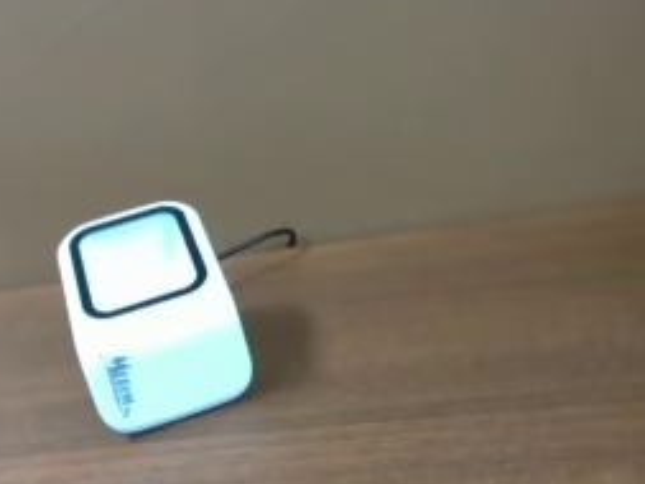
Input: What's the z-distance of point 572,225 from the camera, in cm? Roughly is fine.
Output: 59cm
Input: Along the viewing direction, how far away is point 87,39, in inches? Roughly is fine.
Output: 23in
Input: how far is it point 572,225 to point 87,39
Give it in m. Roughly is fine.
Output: 0.37m
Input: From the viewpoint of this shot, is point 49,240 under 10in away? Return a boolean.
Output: false
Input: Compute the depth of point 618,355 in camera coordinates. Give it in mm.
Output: 439mm
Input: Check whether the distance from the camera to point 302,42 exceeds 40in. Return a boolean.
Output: false
